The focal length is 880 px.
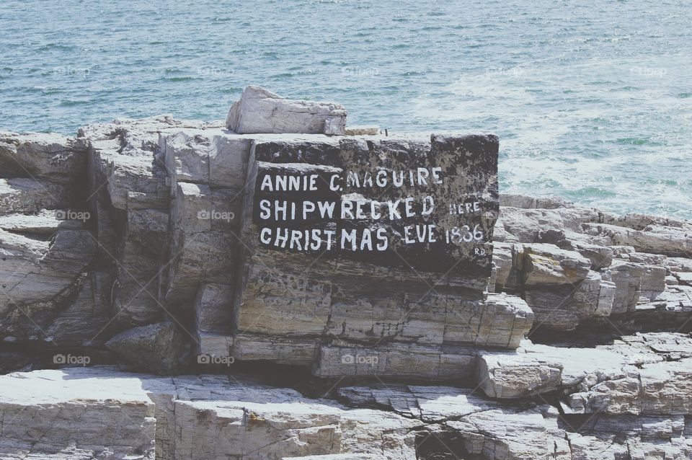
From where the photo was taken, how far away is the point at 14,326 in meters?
19.4

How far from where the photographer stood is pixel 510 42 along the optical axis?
6216cm

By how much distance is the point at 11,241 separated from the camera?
1948cm

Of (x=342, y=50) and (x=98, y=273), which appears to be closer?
(x=98, y=273)

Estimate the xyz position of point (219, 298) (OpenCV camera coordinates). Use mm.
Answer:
(-2714, 1462, 18781)

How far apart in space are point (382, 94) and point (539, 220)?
27513 millimetres

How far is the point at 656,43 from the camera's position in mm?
61250

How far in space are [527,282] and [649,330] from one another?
12.2 feet

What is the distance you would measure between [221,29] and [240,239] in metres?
47.3

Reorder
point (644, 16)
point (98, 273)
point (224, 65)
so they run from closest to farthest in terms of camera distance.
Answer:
point (98, 273) → point (224, 65) → point (644, 16)

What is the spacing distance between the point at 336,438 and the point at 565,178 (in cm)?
2506

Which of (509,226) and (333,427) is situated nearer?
(333,427)

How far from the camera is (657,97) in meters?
50.9

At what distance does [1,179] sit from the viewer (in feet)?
68.3

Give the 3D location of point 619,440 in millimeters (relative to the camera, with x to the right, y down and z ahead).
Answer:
(5772, 4449, 18469)

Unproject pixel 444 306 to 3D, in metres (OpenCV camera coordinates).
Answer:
(2.12, 1.64, 18.88)

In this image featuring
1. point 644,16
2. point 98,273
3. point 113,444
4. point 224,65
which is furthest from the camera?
point 644,16

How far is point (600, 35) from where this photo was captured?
6397cm

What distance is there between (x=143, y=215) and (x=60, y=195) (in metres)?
3.17

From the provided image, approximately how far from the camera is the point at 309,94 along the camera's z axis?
4859 centimetres

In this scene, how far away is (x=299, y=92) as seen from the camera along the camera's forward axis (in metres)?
49.1

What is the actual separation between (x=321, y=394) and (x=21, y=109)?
102 ft

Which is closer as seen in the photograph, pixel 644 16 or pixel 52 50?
pixel 52 50
